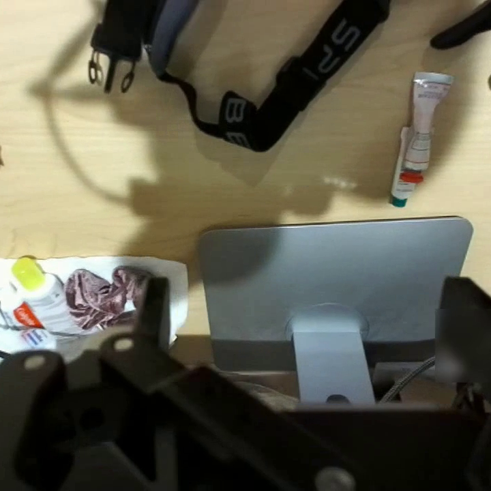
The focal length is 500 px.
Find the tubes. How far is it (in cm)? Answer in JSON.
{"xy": [419, 145], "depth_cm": 37.2}
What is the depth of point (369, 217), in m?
0.445
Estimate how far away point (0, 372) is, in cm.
10.4
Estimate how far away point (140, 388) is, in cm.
10.0
